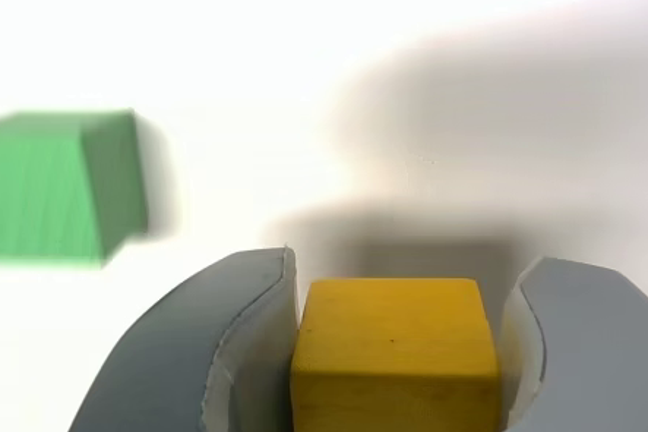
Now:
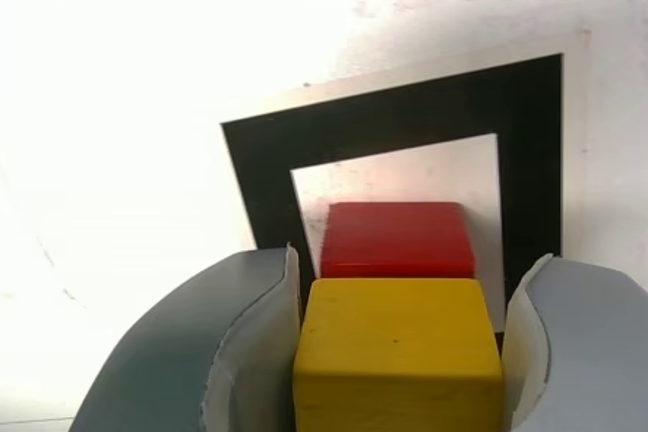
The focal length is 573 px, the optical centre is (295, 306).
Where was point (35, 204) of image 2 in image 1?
[22, 371]
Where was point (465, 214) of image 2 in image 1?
hidden
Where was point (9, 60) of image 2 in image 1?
[14, 275]
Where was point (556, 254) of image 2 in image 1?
out of view
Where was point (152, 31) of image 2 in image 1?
[128, 272]
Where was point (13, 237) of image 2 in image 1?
[0, 391]
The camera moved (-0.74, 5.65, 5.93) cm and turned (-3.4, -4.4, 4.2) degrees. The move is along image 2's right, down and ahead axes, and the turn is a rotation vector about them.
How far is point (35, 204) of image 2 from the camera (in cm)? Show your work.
Match in image 1: (22, 371)
Lens distortion: small
Without the rotation = (22, 371) rotated by (3.4, 4.4, -4.2) degrees = (80, 353)
Shift in y = 353 − 204 = 149 px
Pixels from centre = 353 − 306 = 47 px
Depth = (focal length × move down − pixels from centre × move ahead) / shift = (573 × 5.65 − 47 × 5.93) / 149 = (3237.45 − 278.71) / 149 = 2958.74 / 149 = 19.9 cm
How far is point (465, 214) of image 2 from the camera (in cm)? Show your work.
Match in image 1: hidden, so can't triangulate
Depth by eye ≈ 17.9 cm
